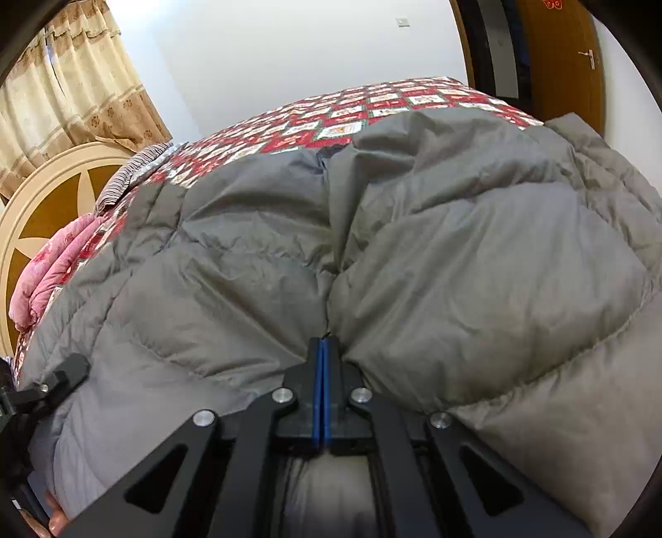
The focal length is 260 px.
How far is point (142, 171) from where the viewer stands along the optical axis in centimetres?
98.7

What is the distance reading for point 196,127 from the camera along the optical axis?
71.08 inches

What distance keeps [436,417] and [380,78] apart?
207.4 centimetres

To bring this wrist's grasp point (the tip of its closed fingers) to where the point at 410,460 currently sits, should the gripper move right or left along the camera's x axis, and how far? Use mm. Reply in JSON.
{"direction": "right", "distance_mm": 20}

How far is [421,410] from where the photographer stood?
0.074 metres

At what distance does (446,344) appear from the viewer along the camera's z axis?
0.072m

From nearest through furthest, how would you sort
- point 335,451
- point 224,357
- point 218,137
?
point 335,451 → point 224,357 → point 218,137

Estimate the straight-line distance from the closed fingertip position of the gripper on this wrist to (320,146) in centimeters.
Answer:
31.2

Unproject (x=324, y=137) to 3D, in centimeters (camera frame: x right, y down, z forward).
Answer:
(0.2, -23.0, 36.0)

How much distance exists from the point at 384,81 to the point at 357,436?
2075 mm

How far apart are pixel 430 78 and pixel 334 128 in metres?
0.770

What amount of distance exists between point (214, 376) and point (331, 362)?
59mm

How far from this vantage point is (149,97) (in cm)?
123.8

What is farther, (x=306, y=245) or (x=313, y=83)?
(x=313, y=83)

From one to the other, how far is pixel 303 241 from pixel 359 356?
0.261 feet

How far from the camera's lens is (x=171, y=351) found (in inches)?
4.69

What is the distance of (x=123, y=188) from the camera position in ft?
3.077

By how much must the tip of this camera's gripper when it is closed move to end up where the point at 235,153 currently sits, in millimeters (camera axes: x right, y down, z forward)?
(-181, -301, 327)

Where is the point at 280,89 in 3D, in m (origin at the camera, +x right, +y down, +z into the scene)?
(-0.327, -1.488, 1.539)

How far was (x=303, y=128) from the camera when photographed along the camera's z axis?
17.93 inches

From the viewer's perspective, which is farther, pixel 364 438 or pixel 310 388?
pixel 310 388

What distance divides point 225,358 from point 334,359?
0.054 metres

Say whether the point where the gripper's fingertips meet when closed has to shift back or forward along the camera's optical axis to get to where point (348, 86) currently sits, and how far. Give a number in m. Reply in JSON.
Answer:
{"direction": "forward", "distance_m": 1.348}

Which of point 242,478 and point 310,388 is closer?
point 242,478

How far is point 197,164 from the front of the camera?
23.65 inches

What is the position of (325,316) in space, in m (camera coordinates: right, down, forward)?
(0.001, 0.017, 0.126)

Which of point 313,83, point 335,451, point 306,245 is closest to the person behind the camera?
point 335,451
